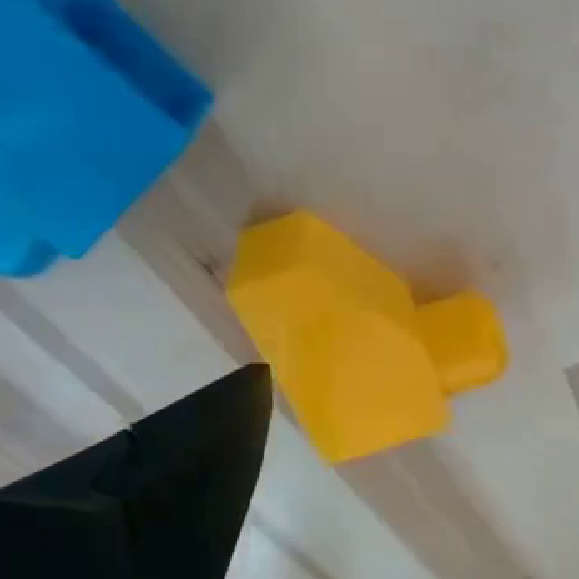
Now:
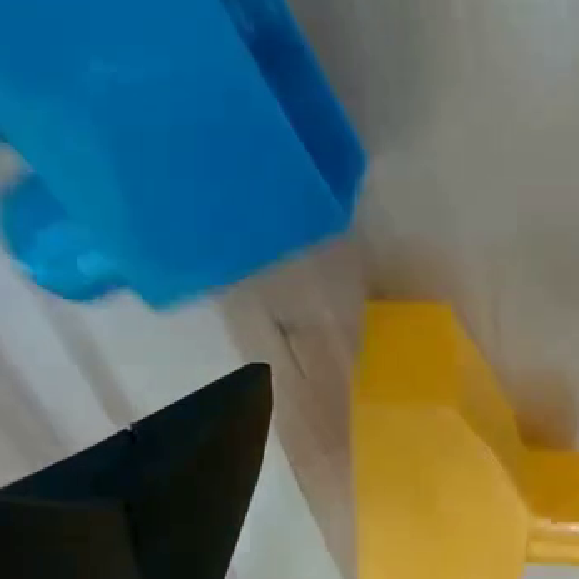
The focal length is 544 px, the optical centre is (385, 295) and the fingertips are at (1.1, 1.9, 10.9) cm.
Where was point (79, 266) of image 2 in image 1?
[11, 248]
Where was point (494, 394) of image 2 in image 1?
[382, 273]
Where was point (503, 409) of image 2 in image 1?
[394, 284]
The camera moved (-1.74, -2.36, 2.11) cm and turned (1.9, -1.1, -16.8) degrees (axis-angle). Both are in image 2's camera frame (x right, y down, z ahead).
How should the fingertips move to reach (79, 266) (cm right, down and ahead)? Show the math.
Same point in image 1: (11, 248)
Lens distortion: small
Corrected for the turn = (11, 248) rotated by (-1.9, 1.1, 16.8) degrees = (54, 164)
Disparity in y = 164 - 266 = -102 px
Pixels from centre = 164 - 295 = -131 px
Depth = (focal length * move down - pixels from centre * move ahead) / disparity = (544 * (-2.36) - (-131) * 2.11) / (-102) = (-1283.84 - (-276.41)) / (-102) = -1007.43 / (-102) = 9.9 cm
Right of the camera = (x - centre x) * depth / focal length = (79 - 385) * 9.9 / 544 = -5.6 cm
Down from the camera = (y - centre y) * depth / focal length = (266 - 295) * 9.9 / 544 = -0.5 cm
Offset = (right, down, depth) - fingertips = (-5.6, -0.5, 9.9) - (1.1, 1.9, 10.9) = (-6.7, -2.4, -1.0) cm
Between the fingers? no
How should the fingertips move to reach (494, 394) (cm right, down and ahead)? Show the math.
Same point in image 1: (382, 273)
Lens distortion: small
Corrected for the turn = (382, 273) rotated by (-1.9, 1.1, 16.8) degrees = (396, 292)
Disparity in y = 292 - 394 = -102 px
Pixels from centre = 292 - 295 = -3 px
Depth = (focal length * move down - pixels from centre * move ahead) / disparity = (544 * (-2.36) - (-3) * 2.11) / (-102) = (-1283.84 - (-6.33)) / (-102) = -1277.51 / (-102) = 12.5 cm
Right of the camera = (x - centre x) * depth / focal length = (494 - 385) * 12.5 / 544 = 2.5 cm
Down from the camera = (y - centre y) * depth / focal length = (394 - 295) * 12.5 / 544 = 2.3 cm
Offset = (right, down, depth) - fingertips = (2.5, 2.3, 12.5) - (1.1, 1.9, 10.9) = (1.4, 0.4, 1.6) cm
Between the fingers? maybe
